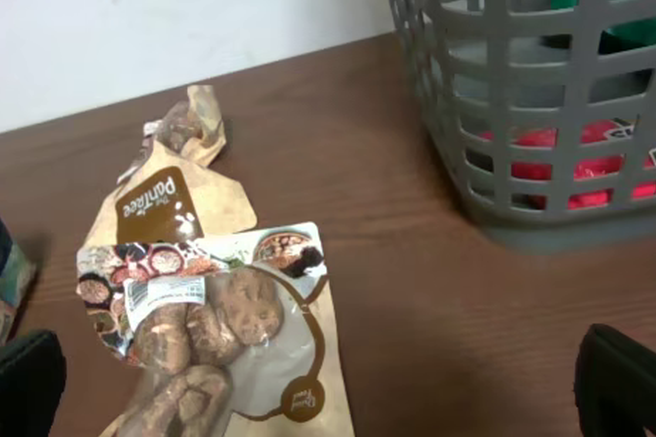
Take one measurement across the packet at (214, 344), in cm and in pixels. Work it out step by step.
Actual size ≈ 12.7 cm
Endpoints: (114, 354), (335, 334)
Apparent size = √((335 - 114)² + (354 - 334)²) = 222 px
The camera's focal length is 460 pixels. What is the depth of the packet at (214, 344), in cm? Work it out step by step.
Distance = focal length × actual size / apparent size = 460 × 12.7 / 222 = 26.3 cm
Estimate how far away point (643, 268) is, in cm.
25.9
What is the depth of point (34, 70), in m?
0.618
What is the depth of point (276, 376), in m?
0.256
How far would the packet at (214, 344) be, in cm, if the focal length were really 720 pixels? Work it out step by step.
Distance = focal length × actual size / apparent size = 720 × 12.7 / 222 = 41.2 cm
